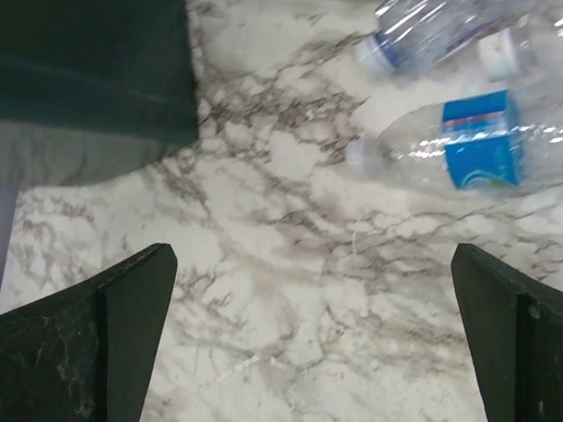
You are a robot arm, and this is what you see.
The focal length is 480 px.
Guess how far the spot at (85, 261) is from the lens. Use metres. Digits only.
0.609
Guess how far the spot at (482, 78) is from the lens. Use metres. Digits only.
0.326
Guess how far the spot at (160, 91) is from the lens. Use metres. Digits only.
0.451
